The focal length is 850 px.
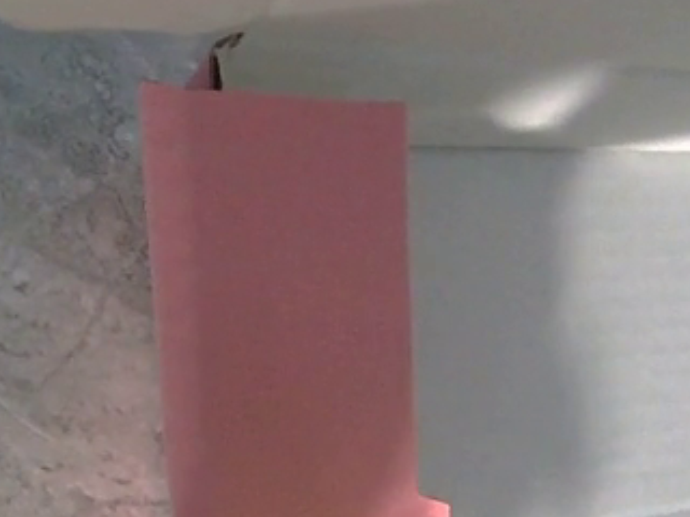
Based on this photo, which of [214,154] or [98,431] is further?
[98,431]

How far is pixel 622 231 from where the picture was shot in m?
0.152

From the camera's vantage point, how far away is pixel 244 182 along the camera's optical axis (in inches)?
3.38

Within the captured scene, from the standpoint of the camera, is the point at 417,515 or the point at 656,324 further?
the point at 656,324

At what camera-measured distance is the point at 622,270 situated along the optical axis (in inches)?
5.98

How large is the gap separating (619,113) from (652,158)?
21 millimetres

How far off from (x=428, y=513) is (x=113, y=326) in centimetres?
4.8

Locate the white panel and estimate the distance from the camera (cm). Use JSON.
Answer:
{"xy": [669, 328], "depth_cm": 15.6}

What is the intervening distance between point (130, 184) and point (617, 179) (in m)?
0.086

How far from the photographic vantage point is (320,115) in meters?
0.090

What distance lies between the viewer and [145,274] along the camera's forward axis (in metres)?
0.114

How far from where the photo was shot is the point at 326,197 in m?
0.090

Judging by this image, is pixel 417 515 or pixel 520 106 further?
pixel 520 106

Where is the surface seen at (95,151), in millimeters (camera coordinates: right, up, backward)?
(-33, 14, -113)

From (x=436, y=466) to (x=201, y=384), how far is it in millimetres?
58

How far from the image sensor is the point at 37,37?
0.364 feet

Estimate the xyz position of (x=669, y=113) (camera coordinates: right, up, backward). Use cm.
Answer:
(5.2, 2.3, -14.3)

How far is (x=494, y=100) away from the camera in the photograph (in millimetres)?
128
